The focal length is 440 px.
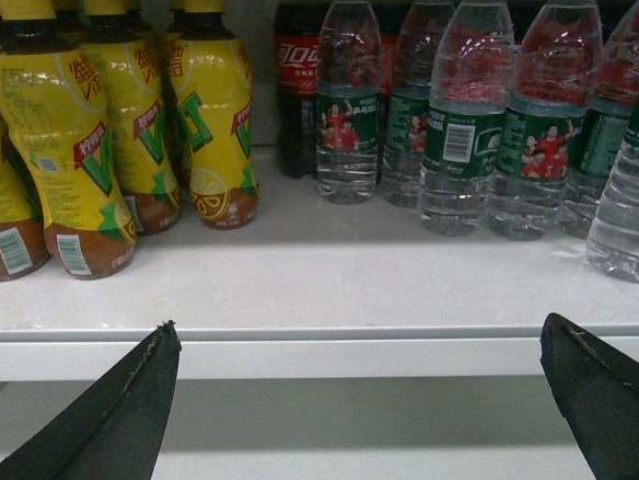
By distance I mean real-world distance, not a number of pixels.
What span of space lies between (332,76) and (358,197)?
0.415 ft

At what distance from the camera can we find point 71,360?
302 mm

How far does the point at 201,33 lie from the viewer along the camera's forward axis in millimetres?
343

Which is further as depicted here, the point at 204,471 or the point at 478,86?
the point at 204,471

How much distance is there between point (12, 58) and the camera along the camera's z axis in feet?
0.889

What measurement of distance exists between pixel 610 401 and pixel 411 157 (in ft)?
1.224

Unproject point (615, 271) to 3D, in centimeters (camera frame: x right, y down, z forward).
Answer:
(23.6, 2.5, 35.0)

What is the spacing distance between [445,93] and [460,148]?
0.151ft

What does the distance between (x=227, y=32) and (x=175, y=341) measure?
1.039 feet

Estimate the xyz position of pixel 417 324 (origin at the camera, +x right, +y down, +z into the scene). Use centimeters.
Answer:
(6.8, 6.0, 30.8)

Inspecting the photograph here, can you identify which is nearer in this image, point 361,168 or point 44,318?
point 44,318

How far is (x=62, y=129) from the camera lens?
0.290 meters

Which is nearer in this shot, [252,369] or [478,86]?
[252,369]

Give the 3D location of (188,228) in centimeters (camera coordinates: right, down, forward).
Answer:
(-12.7, -1.1, 42.8)

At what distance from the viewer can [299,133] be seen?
0.494 metres

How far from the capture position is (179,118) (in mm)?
376

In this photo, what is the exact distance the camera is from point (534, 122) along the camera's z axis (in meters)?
0.353

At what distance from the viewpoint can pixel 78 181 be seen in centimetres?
31.1

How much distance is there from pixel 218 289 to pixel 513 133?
0.273 metres

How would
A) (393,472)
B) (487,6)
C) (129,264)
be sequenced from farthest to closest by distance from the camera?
(393,472) → (129,264) → (487,6)

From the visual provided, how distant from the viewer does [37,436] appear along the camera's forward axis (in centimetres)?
6.5

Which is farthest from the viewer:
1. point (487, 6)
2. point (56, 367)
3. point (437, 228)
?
point (437, 228)

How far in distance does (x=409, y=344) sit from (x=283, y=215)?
8.06 inches
